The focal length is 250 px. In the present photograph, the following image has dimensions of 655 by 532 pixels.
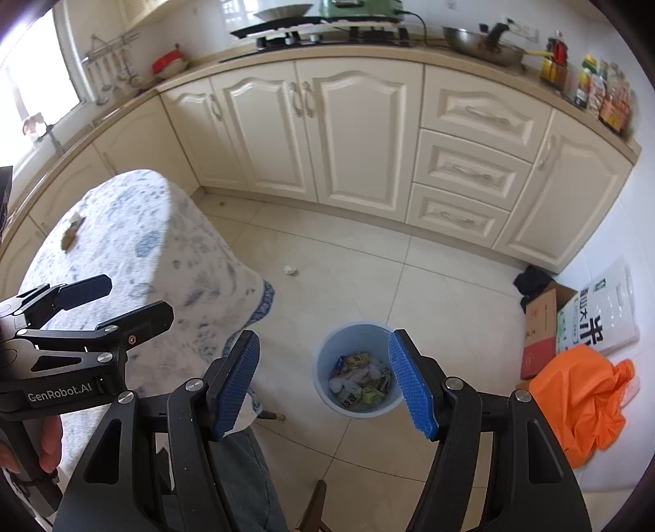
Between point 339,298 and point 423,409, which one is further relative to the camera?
point 339,298

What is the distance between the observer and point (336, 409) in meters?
0.51

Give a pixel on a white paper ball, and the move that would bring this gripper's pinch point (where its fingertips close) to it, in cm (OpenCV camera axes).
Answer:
(290, 270), offset (-12.7, -2.8, 89.3)

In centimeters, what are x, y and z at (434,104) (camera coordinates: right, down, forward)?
(32.3, -47.0, 56.1)

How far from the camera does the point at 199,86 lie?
2.509ft

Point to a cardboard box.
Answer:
[540,327]

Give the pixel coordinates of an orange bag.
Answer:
(573, 401)

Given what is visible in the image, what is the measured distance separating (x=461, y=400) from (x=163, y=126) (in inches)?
57.29

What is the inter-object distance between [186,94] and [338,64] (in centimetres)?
72.5

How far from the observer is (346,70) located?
57.5 cm

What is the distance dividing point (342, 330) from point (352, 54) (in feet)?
2.51

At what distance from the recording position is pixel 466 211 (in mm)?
816

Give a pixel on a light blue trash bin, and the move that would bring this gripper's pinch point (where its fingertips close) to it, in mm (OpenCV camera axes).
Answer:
(352, 340), offset (85, 162, 551)

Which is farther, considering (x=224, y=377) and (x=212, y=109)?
(x=212, y=109)

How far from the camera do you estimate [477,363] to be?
733mm

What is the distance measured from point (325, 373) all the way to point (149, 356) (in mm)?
555

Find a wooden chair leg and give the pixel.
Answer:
[310,508]

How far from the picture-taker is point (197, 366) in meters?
0.26

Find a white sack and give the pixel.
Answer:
(602,315)

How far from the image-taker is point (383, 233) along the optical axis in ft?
3.59

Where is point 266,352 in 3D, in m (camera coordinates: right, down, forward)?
(-0.194, 0.298, 0.851)

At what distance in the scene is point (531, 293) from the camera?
791 millimetres
